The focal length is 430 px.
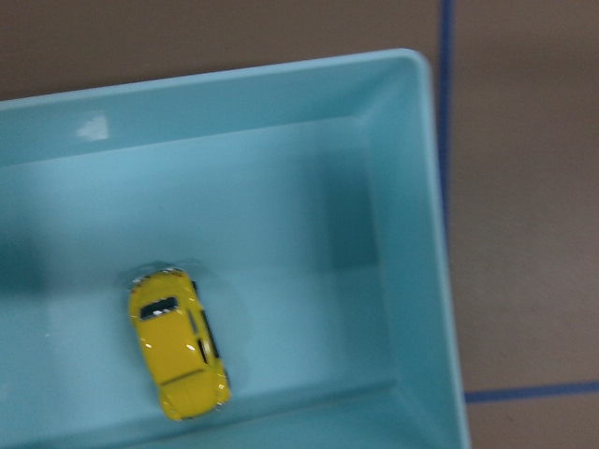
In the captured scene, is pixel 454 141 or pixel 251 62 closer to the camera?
pixel 251 62

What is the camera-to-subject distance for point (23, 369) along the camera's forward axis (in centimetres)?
32.3

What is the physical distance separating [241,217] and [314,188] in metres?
0.06

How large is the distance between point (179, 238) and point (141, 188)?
48mm

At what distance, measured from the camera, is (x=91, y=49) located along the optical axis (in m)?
0.33

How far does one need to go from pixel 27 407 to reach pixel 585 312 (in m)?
0.46

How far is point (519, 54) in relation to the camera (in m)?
0.37

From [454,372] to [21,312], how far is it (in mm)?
313

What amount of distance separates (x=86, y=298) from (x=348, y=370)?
21.4cm

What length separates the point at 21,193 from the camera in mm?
323

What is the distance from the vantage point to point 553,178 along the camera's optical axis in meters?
0.37

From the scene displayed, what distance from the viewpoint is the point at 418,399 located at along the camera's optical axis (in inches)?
13.09

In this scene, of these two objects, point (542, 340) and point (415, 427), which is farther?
point (542, 340)

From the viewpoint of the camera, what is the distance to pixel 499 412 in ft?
1.20

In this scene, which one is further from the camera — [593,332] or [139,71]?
[593,332]

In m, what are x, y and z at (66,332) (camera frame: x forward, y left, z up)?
(0.326, 0.176, -0.083)

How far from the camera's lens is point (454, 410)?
11.15 inches

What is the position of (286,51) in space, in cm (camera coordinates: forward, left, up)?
(34.4, 1.0, 13.6)

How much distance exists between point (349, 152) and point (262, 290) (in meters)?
0.13

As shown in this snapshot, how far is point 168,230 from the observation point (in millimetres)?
335

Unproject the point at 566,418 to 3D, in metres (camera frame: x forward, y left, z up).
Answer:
(0.374, -0.233, -0.171)
